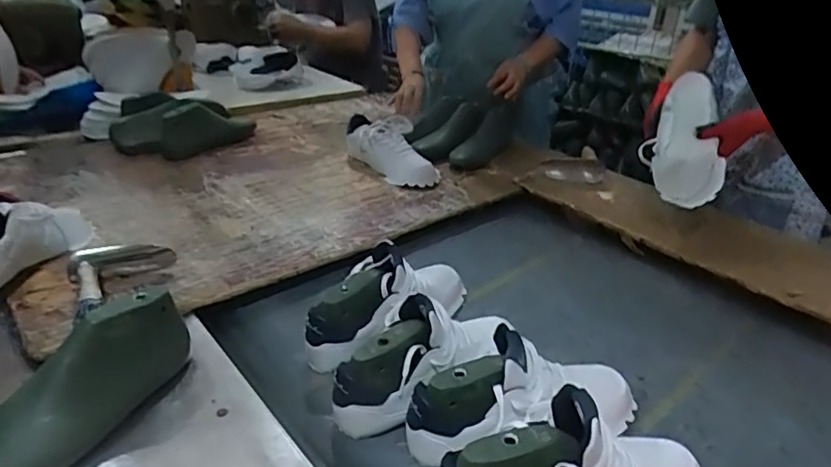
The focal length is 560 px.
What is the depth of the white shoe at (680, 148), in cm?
105.5
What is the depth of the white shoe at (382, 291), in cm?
80.8
